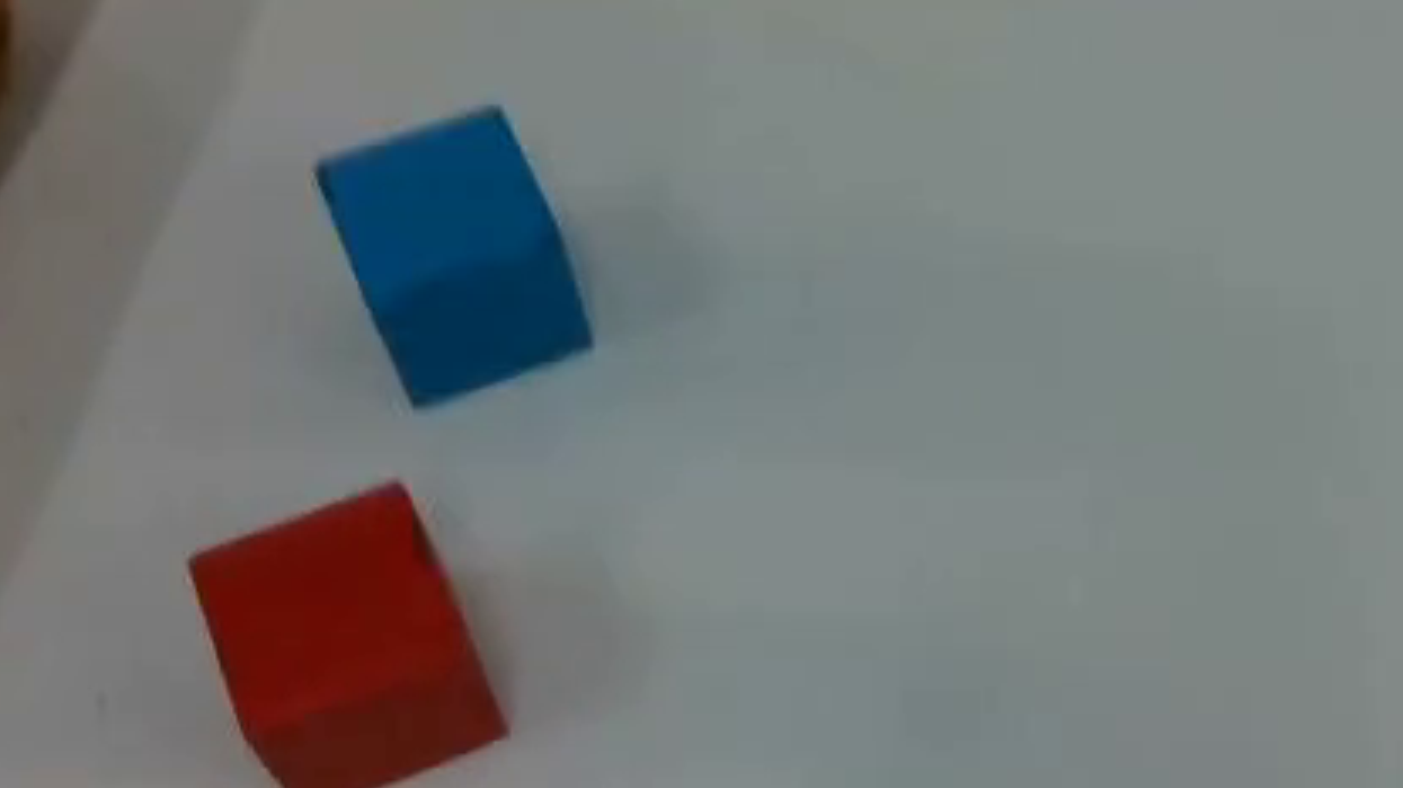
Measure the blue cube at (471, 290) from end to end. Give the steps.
Real size ~ 6.6 cm
Edges: (409, 134), (505, 375)
Size in pixels = sqrt((505 - 409)**2 + (375 - 134)**2) = 259 px
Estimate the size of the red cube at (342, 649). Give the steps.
Real size ~ 6.4 cm
Edges: (290, 521), (394, 778)
Size in pixels = sqrt((394 - 290)**2 + (778 - 521)**2) = 277 px
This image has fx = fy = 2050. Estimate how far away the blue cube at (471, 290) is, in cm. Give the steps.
Depth = focal length * real size / size in pixels = 2050 * 6.6 / 259 = 52.2 cm
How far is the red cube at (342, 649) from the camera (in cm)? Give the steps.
Depth = focal length * real size / size in pixels = 2050 * 6.4 / 277 = 47.4 cm
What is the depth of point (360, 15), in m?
0.619
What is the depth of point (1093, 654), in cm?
50.5
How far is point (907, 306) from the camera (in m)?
0.563
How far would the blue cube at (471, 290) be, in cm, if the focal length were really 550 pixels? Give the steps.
Depth = focal length * real size / size in pixels = 550 * 6.6 / 259 = 14.0 cm
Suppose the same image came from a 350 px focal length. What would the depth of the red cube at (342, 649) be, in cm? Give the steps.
Depth = focal length * real size / size in pixels = 350 * 6.4 / 277 = 8.1 cm
